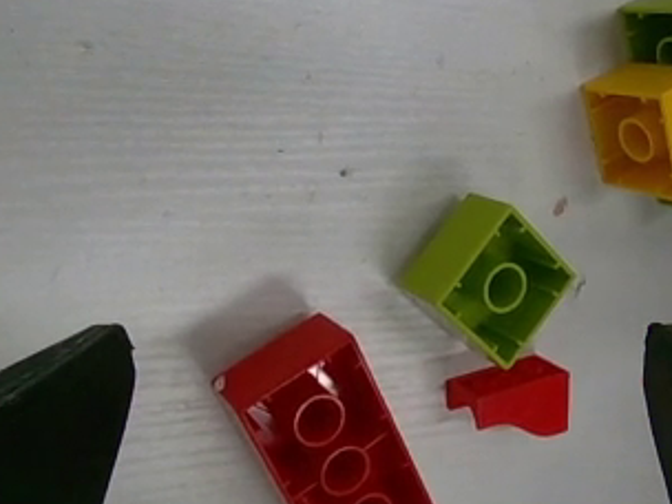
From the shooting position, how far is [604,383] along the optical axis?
0.271 metres

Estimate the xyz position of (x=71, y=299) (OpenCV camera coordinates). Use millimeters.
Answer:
(-57, 10, 193)

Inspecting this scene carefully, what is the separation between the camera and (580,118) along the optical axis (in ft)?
0.795

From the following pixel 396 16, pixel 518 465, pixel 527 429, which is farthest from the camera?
pixel 518 465

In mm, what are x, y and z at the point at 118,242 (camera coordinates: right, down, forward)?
(-47, -2, 194)

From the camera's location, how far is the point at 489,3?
0.221m

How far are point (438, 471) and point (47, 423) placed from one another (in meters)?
0.150

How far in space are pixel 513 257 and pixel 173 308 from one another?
3.46 inches

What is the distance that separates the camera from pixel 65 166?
18.6 centimetres

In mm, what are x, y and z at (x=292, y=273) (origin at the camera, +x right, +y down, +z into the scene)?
(-10, 5, 214)

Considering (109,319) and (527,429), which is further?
(527,429)

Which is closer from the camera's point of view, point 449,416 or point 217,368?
point 217,368

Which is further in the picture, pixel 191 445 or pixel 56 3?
pixel 191 445

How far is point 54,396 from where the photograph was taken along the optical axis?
0.125 meters

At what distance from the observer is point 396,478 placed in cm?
21.9

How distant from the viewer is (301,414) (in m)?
0.208

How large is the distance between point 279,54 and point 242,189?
32 millimetres

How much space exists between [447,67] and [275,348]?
0.272 ft

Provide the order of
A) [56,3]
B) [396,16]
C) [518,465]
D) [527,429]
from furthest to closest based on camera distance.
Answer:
[518,465], [527,429], [396,16], [56,3]

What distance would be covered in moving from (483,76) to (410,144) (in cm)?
2.8

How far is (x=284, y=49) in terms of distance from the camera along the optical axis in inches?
7.89

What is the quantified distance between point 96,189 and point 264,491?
0.293 ft

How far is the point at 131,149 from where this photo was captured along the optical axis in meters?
0.191
